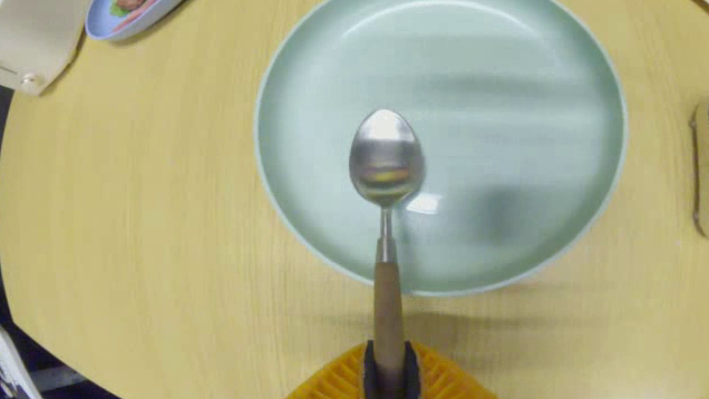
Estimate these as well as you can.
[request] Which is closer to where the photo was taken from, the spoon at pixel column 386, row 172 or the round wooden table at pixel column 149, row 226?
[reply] The spoon
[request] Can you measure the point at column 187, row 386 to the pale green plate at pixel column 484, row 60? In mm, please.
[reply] 338 millimetres
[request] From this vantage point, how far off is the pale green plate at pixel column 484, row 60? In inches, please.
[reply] 7.2 inches
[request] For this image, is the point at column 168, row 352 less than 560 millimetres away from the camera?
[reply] Yep
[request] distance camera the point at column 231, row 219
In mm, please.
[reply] 220 millimetres
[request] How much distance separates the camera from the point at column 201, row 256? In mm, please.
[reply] 224 millimetres
